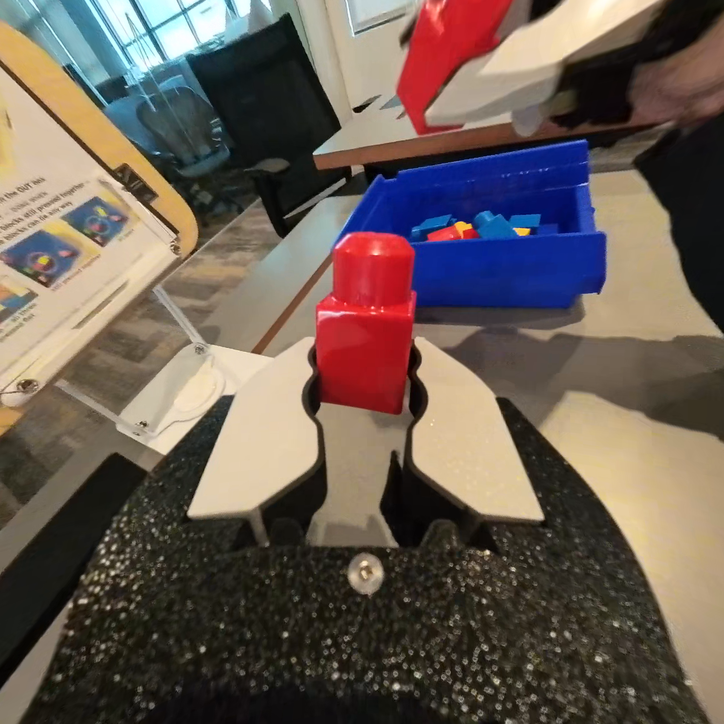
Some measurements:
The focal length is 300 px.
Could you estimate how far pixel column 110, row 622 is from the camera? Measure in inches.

I'd say 1.9 in.

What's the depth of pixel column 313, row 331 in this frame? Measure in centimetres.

Depth: 45.1 cm.

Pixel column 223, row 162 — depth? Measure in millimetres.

It's roughly 2747 mm from the lens.

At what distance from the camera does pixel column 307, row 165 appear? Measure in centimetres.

Estimated at 129.0 cm.

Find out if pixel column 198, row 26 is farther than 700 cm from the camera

nope

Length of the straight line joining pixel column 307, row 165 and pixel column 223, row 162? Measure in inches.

Around 79.8 in, point to point.

